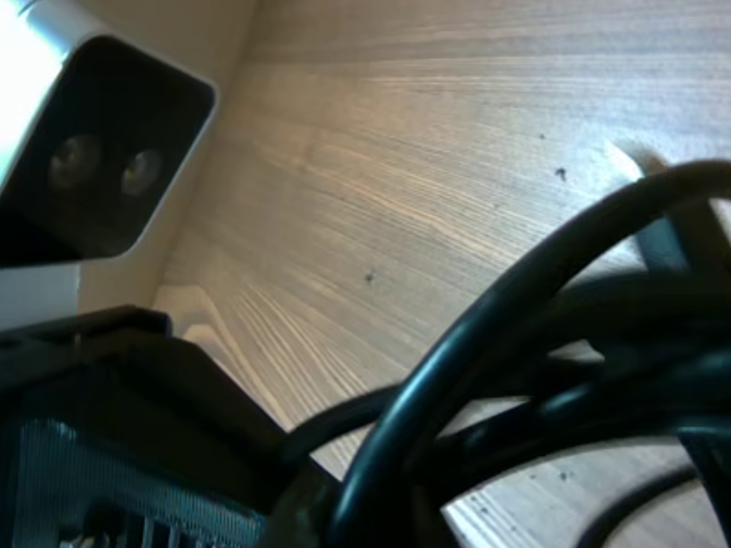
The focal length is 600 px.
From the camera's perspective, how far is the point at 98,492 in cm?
9.3

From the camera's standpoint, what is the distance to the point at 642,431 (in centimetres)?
10.0

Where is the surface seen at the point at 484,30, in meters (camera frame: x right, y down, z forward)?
(0.087, -0.177, 0.434)

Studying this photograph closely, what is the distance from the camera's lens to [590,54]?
14.09 inches

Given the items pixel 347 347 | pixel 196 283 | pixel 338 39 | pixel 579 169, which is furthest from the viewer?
pixel 196 283

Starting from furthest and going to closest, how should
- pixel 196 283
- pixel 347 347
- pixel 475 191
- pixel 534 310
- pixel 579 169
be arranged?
1. pixel 196 283
2. pixel 347 347
3. pixel 475 191
4. pixel 579 169
5. pixel 534 310

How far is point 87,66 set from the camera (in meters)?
0.083

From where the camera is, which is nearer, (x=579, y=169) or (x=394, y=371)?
(x=579, y=169)

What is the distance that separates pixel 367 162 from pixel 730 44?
0.912ft

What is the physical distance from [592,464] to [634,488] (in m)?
0.024

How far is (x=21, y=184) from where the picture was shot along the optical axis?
0.276 ft

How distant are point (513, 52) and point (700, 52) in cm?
12.9

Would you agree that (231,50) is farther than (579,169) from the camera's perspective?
Yes

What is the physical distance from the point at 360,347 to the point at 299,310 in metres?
0.097

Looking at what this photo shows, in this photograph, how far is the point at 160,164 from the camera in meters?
0.108

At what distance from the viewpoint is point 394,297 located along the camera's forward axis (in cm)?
44.2

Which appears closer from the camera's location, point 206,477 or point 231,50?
point 206,477

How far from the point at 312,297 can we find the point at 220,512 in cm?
43.2

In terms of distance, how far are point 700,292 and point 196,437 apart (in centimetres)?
9.1

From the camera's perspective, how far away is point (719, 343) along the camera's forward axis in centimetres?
9.8

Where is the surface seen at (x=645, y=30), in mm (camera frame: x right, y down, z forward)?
(157, -136, 334)

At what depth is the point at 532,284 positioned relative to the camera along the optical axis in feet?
0.285

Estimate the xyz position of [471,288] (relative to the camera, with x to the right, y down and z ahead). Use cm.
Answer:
(6.9, 1.0, 38.7)
